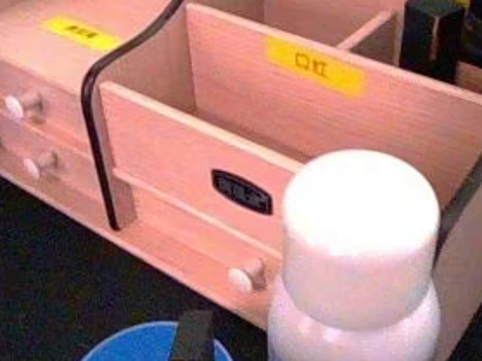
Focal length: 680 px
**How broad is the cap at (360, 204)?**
About 3.2 cm across.

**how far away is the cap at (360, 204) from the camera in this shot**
Looks like 14.6 cm.

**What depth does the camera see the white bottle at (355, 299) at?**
Its depth is about 14.5 cm.

